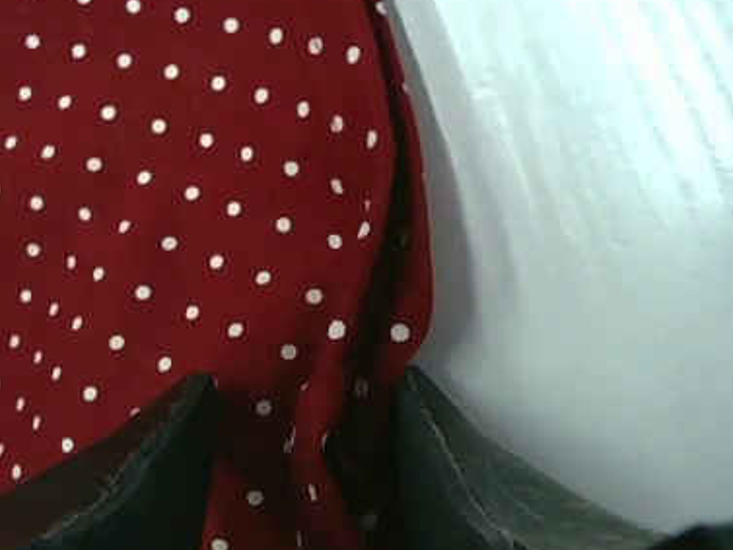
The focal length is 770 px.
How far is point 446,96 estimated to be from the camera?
0.450 feet

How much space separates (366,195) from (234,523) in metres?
0.069

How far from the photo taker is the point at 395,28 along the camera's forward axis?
0.463 feet

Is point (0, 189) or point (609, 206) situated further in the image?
point (0, 189)

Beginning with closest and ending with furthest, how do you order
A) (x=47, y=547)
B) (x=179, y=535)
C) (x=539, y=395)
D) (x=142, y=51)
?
(x=47, y=547) < (x=179, y=535) < (x=539, y=395) < (x=142, y=51)

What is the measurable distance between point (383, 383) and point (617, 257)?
0.046 metres

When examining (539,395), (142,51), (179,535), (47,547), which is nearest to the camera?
(47,547)

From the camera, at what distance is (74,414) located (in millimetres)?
167

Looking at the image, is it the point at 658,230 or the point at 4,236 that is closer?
the point at 658,230

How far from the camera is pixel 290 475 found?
147 mm

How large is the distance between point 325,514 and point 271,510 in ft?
0.049

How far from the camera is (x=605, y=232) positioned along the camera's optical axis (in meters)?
0.127

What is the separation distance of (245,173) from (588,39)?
67 mm

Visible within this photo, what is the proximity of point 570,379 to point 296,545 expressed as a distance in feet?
0.202

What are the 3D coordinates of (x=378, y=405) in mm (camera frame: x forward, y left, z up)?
(142, -2, -24)

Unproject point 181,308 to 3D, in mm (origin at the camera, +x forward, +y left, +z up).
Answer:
(155, 38, -7)

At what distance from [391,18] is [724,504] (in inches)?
3.91

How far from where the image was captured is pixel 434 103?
138 mm

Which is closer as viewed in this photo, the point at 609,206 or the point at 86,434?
the point at 609,206

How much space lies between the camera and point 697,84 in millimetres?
120

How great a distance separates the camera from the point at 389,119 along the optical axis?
13.9 cm

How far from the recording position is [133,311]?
0.161 m

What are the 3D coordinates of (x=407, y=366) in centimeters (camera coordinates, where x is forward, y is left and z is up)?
(14.0, -0.7, -1.7)
